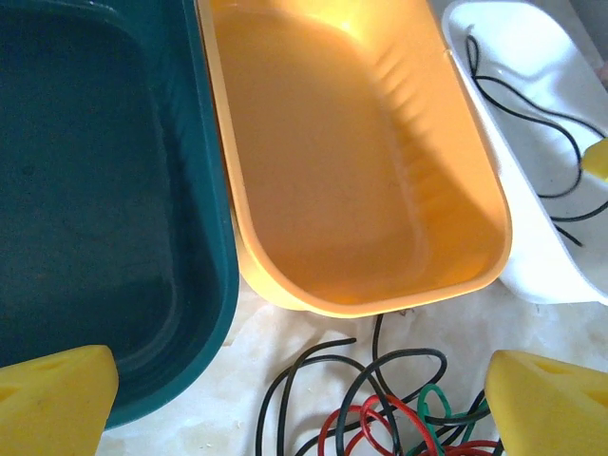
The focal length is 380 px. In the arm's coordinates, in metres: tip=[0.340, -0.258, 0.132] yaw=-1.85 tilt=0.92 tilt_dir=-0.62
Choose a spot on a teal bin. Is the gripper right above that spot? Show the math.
Teal bin: at (119, 256)
Going straight down, the gripper lands at: (210, 376)
Offset right in the picture ≈ -0.054 m
Offset up in the picture ≈ 0.056 m
Picture right, in the arm's axes = (cos(yaw), sin(yaw)) = (cos(-1.85), sin(-1.85)) = (-0.276, -0.961)
Picture up, in the arm's axes = (-sin(yaw), cos(yaw)) = (0.961, -0.276)
Move = offset right × picture right + offset up × picture up = -0.054 × (-0.276, -0.961) + 0.056 × (0.961, -0.276) = (0.069, 0.036) m
Target = tip + move = (0.340, -0.258) + (0.069, 0.036) = (0.409, -0.222) m
Length of the move = √(0.069² + 0.036²) = 0.078 m
Lined up (within 0.02 m)? 0.078 ≥ 0.02, so no
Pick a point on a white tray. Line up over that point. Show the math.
White tray: at (528, 51)
Going straight down, the gripper lands at: (210, 376)
Offset right in the picture ≈ 0.254 m
Offset up in the picture ≈ 0.282 m
Picture right, in the arm's axes = (cos(yaw), sin(yaw)) = (cos(-1.85), sin(-1.85)) = (-0.276, -0.961)
Picture up, in the arm's axes = (-sin(yaw), cos(yaw)) = (0.961, -0.276)
Move = offset right × picture right + offset up × picture up = 0.254 × (-0.276, -0.961) + 0.282 × (0.961, -0.276) = (0.201, -0.322) m
Target = tip + move = (0.340, -0.258) + (0.201, -0.322) = (0.541, -0.580) m
Length of the move = √(0.201² + (-0.322)²) = 0.380 m
Already lined up (within 0.02 m)? 0.380 ≥ 0.02, so no
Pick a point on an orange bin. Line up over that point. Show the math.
Orange bin: at (370, 206)
Going straight down, the gripper lands at: (210, 376)
Offset right in the picture ≈ 0.098 m
Offset up in the picture ≈ 0.112 m
Picture right, in the arm's axes = (cos(yaw), sin(yaw)) = (cos(-1.85), sin(-1.85)) = (-0.276, -0.961)
Picture up, in the arm's axes = (-sin(yaw), cos(yaw)) = (0.961, -0.276)
Move = offset right × picture right + offset up × picture up = 0.098 × (-0.276, -0.961) + 0.112 × (0.961, -0.276) = (0.081, -0.125) m
Target = tip + move = (0.340, -0.258) + (0.081, -0.125) = (0.421, -0.383) m
Length of the move = √(0.081² + (-0.125)²) = 0.149 m
Already lined up (within 0.02 m)? 0.149 ≥ 0.02, so no
